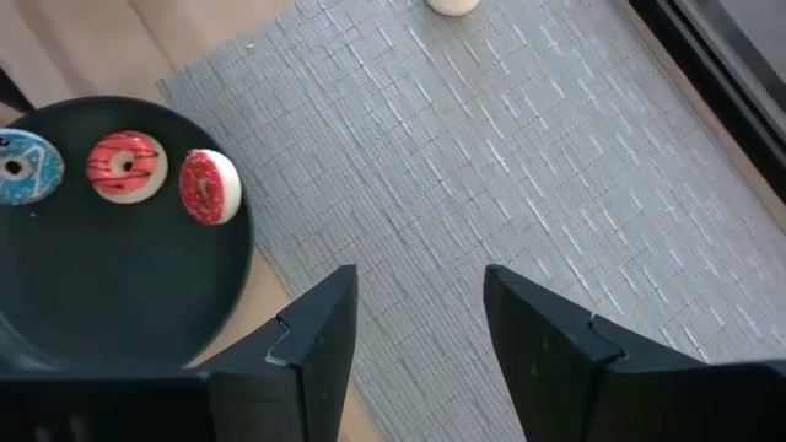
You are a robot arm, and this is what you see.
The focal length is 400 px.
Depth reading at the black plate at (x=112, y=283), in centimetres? 27.1
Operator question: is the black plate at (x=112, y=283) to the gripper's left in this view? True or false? True
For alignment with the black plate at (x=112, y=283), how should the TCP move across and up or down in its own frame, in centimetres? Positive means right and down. [-20.2, 7.9]
